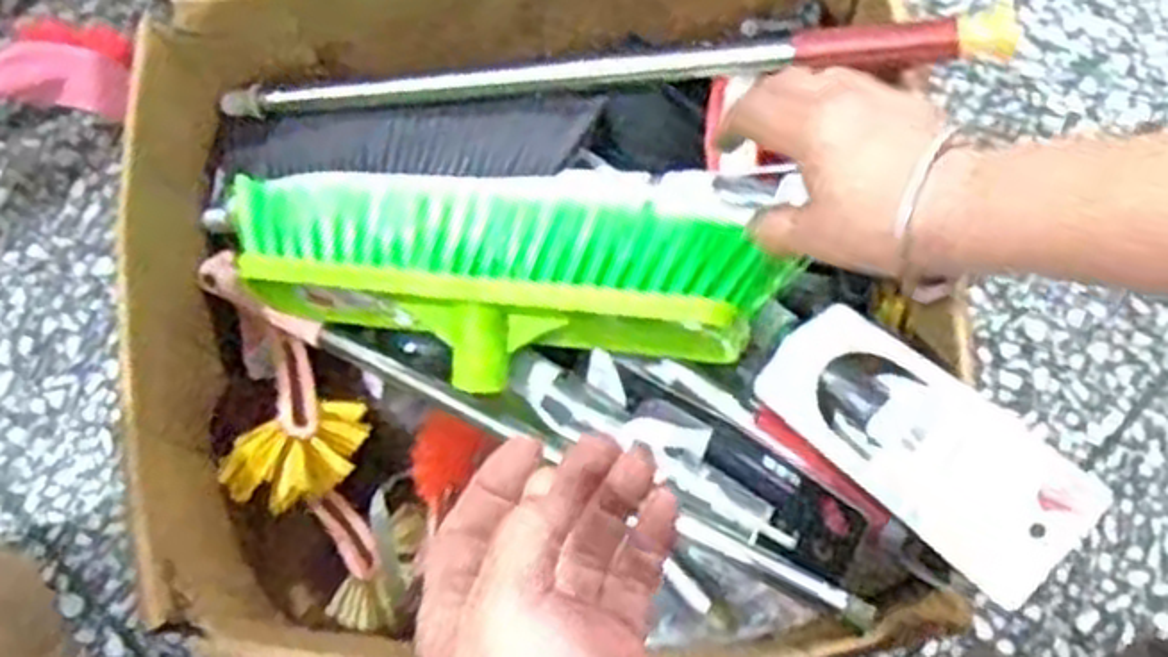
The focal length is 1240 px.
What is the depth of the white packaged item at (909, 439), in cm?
59.6
